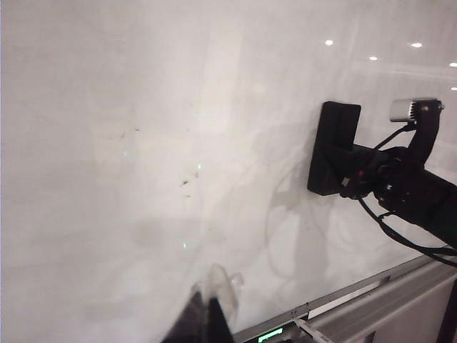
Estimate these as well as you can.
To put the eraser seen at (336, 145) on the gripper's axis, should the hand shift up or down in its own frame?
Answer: Move down.
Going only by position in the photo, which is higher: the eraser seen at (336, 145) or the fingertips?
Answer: The eraser seen at (336, 145) is higher in the photo.
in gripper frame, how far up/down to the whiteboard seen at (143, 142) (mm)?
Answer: Go 34 millimetres down.
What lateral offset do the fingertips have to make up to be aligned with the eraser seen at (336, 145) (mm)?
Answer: Something like 133 millimetres to the right.
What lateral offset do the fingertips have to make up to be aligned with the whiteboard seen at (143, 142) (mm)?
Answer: Something like 71 millimetres to the left.
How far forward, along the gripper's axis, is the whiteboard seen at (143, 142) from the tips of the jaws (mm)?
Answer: Looks like 193 millimetres.
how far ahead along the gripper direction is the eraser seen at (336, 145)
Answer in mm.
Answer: That'd be 304 millimetres.
